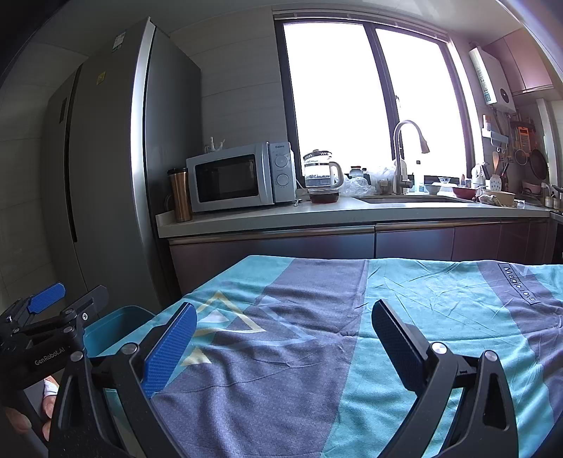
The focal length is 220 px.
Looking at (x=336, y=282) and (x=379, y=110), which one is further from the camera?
(x=379, y=110)

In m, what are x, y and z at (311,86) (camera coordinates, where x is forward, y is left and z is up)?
(1.112, -0.185, 1.011)

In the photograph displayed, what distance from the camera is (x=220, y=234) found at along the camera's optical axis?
696 millimetres

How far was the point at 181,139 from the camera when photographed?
870 mm

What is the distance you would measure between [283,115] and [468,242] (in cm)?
111.8

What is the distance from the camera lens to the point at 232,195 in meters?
0.845

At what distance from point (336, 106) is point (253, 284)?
126.3 cm

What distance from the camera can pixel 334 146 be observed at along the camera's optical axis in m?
1.216

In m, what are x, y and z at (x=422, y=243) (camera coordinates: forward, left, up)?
(0.637, -0.480, 0.003)

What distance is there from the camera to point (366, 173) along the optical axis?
3.611 feet

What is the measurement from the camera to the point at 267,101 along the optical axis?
1046 millimetres

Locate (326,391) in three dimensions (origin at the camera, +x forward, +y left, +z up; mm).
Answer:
(165, -40, -137)

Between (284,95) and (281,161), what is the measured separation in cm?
64.8

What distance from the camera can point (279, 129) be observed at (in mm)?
1094

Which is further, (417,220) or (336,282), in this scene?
(417,220)

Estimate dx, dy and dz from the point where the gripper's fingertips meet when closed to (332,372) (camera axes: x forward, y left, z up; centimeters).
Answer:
(5.9, -4.9, -9.3)

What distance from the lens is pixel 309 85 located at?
3.642ft

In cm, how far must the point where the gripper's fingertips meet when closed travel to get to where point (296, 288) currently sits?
24.1

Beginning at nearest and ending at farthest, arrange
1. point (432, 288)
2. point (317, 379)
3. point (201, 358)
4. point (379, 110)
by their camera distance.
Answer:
point (317, 379) < point (201, 358) < point (432, 288) < point (379, 110)

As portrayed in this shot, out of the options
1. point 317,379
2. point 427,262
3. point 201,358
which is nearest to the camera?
point 317,379

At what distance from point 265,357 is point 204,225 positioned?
1.836 ft

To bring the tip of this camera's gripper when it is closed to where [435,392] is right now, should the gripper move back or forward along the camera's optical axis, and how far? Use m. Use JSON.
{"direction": "back", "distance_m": 0.088}

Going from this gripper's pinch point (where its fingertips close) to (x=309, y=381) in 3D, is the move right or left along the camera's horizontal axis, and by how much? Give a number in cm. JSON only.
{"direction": "right", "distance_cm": 2.5}

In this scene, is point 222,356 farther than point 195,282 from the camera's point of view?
No

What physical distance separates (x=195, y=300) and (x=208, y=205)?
0.602 metres

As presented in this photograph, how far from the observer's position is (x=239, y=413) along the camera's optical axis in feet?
0.477

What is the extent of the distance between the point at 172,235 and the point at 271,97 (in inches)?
36.96
